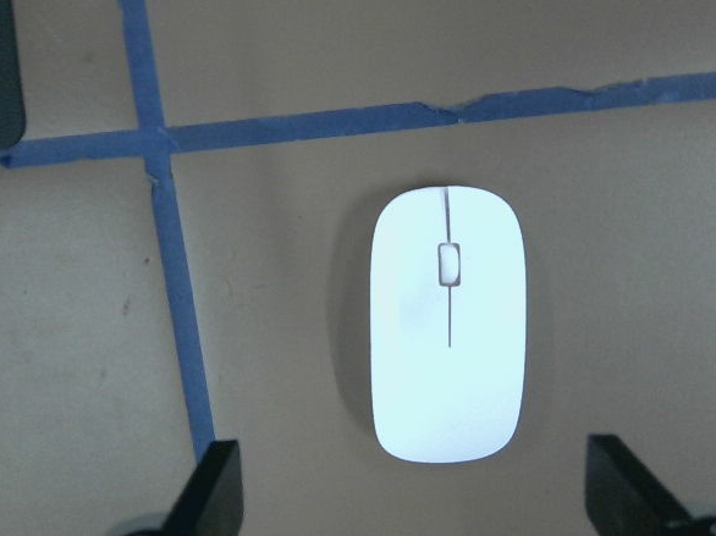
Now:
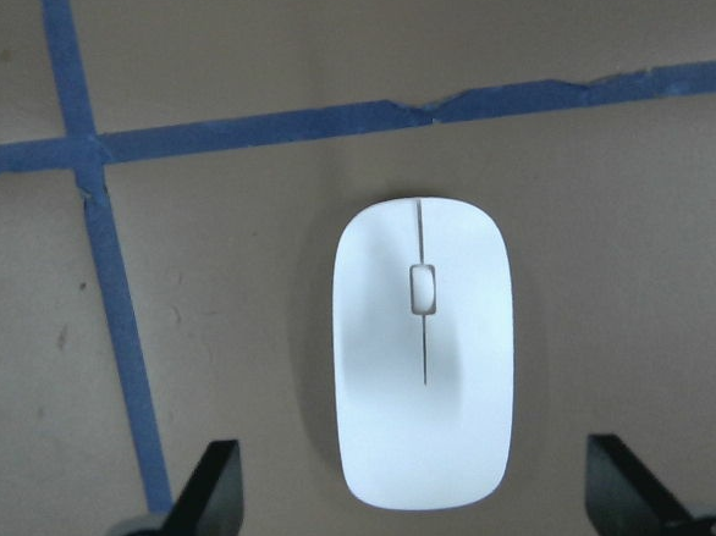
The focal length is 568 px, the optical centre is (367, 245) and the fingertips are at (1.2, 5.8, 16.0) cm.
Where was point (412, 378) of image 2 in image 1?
[437, 341]
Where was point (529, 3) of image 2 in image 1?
[544, 19]
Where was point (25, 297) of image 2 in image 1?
[94, 270]
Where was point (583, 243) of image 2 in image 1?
[586, 229]
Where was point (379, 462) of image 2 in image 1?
[406, 417]
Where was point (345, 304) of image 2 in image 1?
[381, 277]
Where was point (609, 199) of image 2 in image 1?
[609, 191]
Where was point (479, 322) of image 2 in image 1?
[497, 294]
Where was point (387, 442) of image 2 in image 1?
[415, 398]
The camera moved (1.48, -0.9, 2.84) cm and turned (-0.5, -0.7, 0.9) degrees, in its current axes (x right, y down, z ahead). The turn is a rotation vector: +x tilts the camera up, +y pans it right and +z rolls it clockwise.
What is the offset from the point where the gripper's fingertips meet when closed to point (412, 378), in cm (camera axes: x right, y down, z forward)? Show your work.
In image 1: (437, 341)
Lens distortion: small
With the camera's turn undone = (437, 341) rotated by (0.5, 0.7, -0.9) degrees = (445, 335)
Parallax in y = 335 - 378 = -43 px
Pixels from centre = 335 - 245 = 90 px
Depth = (focal length * move down - pixels from centre * move ahead) / parallax = (568 * (-0.9) - 90 * 2.84) / (-43) = (-511.2 - 255.6) / (-43) = -766.8 / (-43) = 17.8 cm
Right of the camera = (x - centre x) * depth / focal length = (412 - 367) * 17.8 / 568 = 1.4 cm
Down from the camera = (y - centre y) * depth / focal length = (378 - 245) * 17.8 / 568 = 4.2 cm
From the fingertips = (right, down, depth) - fingertips = (1.4, 4.2, 17.8) - (1.2, 5.8, 16.0) = (0.2, -1.6, 1.8) cm
Would the fingertips close on that exact spot? no
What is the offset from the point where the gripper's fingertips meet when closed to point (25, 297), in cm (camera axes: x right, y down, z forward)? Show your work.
In image 1: (94, 270)
Lens distortion: small
With the camera's turn undone = (94, 270) rotated by (0.5, 0.7, -0.9) degrees = (103, 269)
Parallax in x = 103 - 25 = 78 px
Pixels from centre = 103 - 367 = -264 px
Depth = (focal length * move right - pixels from centre * move ahead) / parallax = (568 * 1.48 - (-264) * 2.84) / 78 = (840.64 - (-749.76)) / 78 = 1590.4 / 78 = 20.4 cm
Right of the camera = (x - centre x) * depth / focal length = (25 - 367) * 20.4 / 568 = -12.3 cm
Down from the camera = (y - centre y) * depth / focal length = (297 - 245) * 20.4 / 568 = 1.9 cm
From the fingertips = (right, down, depth) - fingertips = (-12.3, 1.9, 20.4) - (1.2, 5.8, 16.0) = (-13.5, -3.9, 4.4) cm
Would the fingertips close on that exact spot? no
